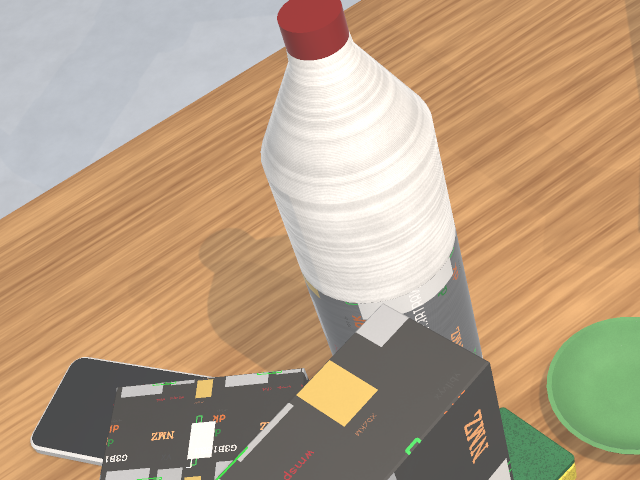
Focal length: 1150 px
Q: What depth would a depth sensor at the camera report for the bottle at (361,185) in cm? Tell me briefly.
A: Around 53.9 centimeters.
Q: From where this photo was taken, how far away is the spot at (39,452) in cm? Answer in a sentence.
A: I'd say 77.6 centimeters.
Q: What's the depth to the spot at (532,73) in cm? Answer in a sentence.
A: It's about 92.2 centimeters away.
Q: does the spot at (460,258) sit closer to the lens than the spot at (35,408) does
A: yes
